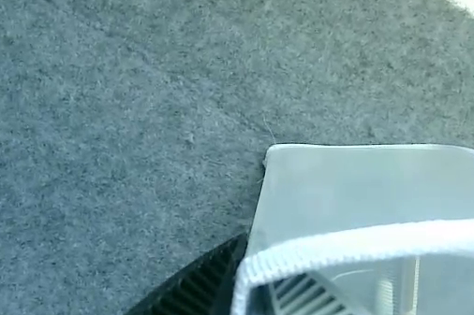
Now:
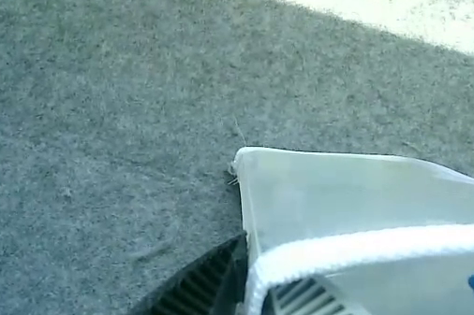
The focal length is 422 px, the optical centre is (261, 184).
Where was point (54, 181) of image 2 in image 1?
[181, 123]
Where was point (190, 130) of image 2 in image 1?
[328, 116]
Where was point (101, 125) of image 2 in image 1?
[242, 83]
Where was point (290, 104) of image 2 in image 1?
[436, 123]
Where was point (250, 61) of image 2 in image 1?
[409, 66]
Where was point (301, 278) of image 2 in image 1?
moved
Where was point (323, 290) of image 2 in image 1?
on the gripper
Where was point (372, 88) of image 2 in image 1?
out of view
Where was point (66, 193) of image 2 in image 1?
[189, 138]
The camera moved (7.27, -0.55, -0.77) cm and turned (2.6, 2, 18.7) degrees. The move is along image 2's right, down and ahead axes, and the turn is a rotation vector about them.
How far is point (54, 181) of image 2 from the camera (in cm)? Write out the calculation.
Match in image 1: (181, 123)
Lens distortion: small
Corrected for the turn = (181, 123) rotated by (-2.6, -2, -18.7) degrees = (154, 173)
Shift in x = 154 - 54 = 100 px
Pixels from centre = 154 - 261 = -107 px
Depth = (focal length * move right - pixels from centre * move ahead) / shift = (422 * 7.27 - (-107) * (-0.77)) / 100 = (3067.94 - 82.39) / 100 = 2985.55 / 100 = 29.9 cm
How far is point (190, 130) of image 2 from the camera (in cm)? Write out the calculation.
Match in image 1: (328, 116)
Lens distortion: small
Corrected for the turn = (328, 116) rotated by (-2.6, -2, -18.7) degrees = (291, 120)
Shift in x = 291 - 190 = 101 px
Pixels from centre = 291 - 261 = 30 px
Depth = (focal length * move right - pixels from centre * move ahead) / shift = (422 * 7.27 - 30 * (-0.77)) / 101 = (3067.94 - (-23.1)) / 101 = 3091.04 / 101 = 30.6 cm
